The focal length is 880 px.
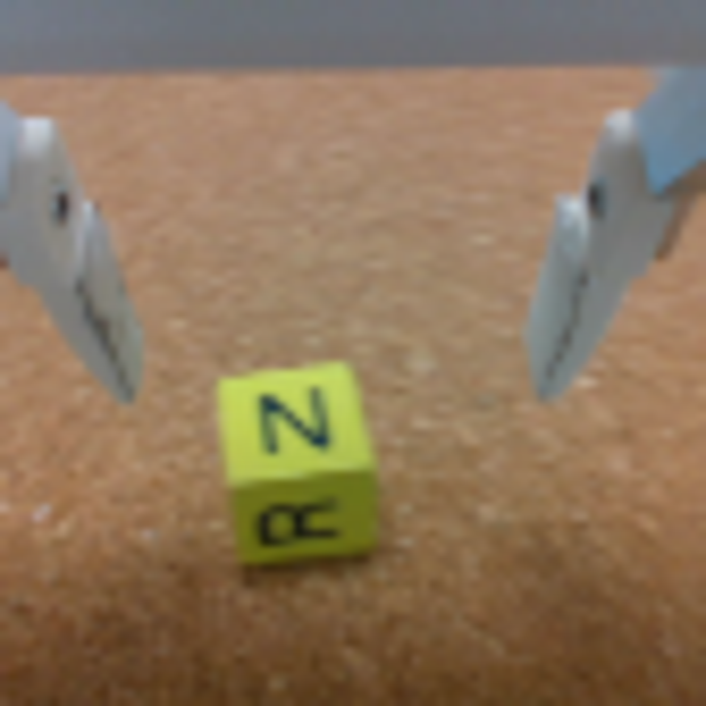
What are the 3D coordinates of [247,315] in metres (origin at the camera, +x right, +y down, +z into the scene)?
(-0.037, -0.013, 0.292)

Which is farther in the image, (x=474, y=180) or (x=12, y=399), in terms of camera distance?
(x=474, y=180)

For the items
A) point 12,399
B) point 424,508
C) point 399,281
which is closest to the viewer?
point 424,508

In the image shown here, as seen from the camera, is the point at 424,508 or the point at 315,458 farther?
the point at 424,508

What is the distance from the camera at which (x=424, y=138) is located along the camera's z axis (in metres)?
0.367

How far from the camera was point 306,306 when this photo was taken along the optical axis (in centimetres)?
29.5

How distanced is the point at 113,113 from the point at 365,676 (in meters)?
0.276

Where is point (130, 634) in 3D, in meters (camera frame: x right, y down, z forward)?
(-0.055, 0.066, 0.211)

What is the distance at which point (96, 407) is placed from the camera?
0.862 ft

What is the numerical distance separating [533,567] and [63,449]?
13.3 centimetres

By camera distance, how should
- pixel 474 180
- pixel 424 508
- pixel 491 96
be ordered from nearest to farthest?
pixel 424 508
pixel 474 180
pixel 491 96

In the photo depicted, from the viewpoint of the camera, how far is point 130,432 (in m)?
0.255

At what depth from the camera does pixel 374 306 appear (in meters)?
0.294

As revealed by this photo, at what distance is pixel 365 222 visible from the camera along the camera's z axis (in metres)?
0.328

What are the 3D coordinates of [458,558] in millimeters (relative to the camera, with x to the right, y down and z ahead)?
(24, 52, 225)

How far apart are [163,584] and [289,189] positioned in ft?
0.570

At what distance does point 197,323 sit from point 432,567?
11.7cm

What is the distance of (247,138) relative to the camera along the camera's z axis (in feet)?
1.209

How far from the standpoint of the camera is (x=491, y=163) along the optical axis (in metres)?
0.354

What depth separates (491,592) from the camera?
21.8 centimetres

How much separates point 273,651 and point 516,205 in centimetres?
19.5

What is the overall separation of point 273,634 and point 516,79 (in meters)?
0.283

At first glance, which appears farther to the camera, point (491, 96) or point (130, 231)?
point (491, 96)
